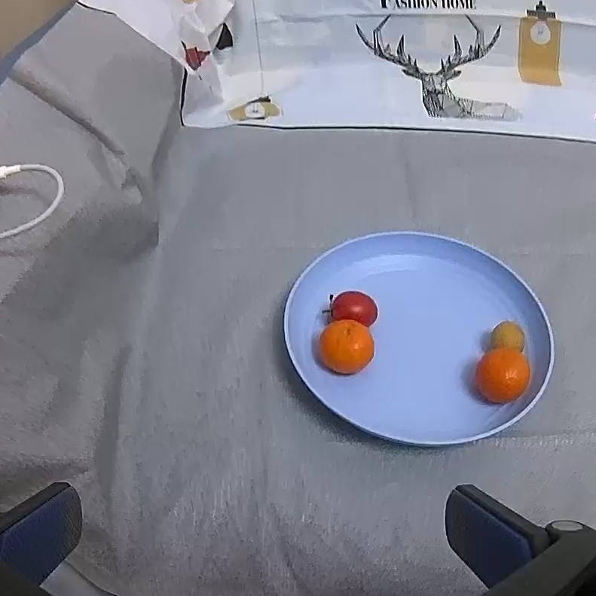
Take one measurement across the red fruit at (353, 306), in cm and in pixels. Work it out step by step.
True size ~ 3.5 cm
Edges: (330, 302), (377, 311)
Size in pixels = sqrt((377 - 330)**2 + (311 - 302)**2) = 48 px
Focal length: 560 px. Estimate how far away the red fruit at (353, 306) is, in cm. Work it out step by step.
Depth = focal length * true size / size in pixels = 560 * 3.5 / 48 = 40.8 cm
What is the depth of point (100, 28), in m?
0.447
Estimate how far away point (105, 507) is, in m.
0.320
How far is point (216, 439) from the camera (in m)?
0.368
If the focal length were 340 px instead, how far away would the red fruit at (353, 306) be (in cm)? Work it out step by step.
Depth = focal length * true size / size in pixels = 340 * 3.5 / 48 = 24.8 cm
